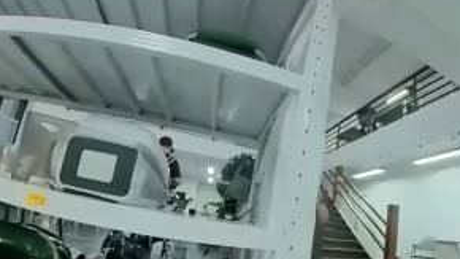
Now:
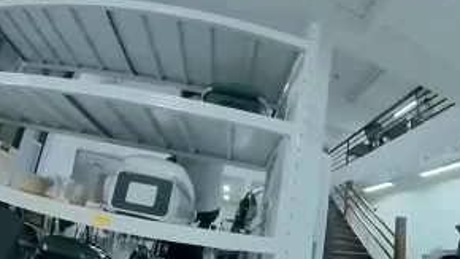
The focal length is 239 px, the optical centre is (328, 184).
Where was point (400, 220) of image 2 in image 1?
[392, 208]
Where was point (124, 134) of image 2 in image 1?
[88, 95]
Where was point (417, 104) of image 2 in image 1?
[411, 91]
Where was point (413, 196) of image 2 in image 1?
[406, 184]
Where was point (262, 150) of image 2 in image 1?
[255, 117]
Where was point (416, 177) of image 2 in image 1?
[409, 164]
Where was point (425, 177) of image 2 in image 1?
[419, 165]
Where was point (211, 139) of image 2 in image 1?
[193, 99]
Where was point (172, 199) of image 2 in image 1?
[135, 173]
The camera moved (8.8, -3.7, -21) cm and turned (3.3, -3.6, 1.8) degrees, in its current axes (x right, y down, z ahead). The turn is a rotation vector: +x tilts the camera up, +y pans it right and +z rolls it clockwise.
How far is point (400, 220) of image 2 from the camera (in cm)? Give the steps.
Same point in image 1: (392, 208)
Lens distortion: small
With the camera's turn undone = (392, 208) rotated by (-3.3, 3.6, -1.8) degrees = (410, 220)
Disparity in x = 410 - 400 = 10 px
Pixels from centre = 410 - 328 = 82 px
Depth = (focal length * move right - pixels from centre * move ahead) / disparity = (239 * 8.8 - 82 * (-21)) / 10 = (2103.2 - (-1722)) / 10 = 3825.2 / 10 = 382.5 cm
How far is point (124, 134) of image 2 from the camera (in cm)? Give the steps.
Same point in image 1: (88, 95)
Lens distortion: too large to triangulate
Estimated depth ~ 100.5 cm
